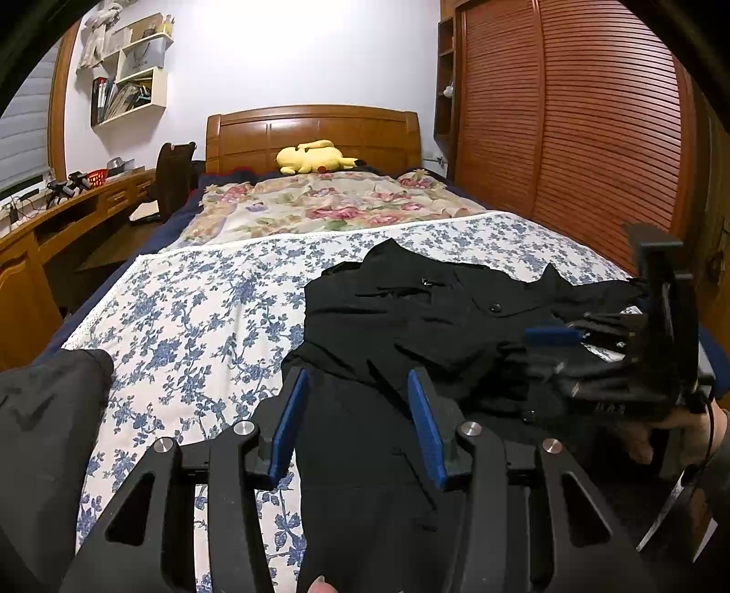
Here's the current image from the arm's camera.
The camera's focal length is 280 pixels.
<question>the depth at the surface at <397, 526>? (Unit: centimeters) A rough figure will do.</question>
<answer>Estimated at 17 centimeters.</answer>
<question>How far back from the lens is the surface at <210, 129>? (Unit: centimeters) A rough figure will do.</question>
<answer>That's 137 centimeters.</answer>
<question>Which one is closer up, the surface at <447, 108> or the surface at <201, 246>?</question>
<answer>The closer one is the surface at <201, 246>.</answer>
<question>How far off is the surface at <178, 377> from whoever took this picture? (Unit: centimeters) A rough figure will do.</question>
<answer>Close to 31 centimeters.</answer>
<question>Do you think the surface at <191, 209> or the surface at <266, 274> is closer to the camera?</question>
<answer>The surface at <266, 274> is nearer.</answer>
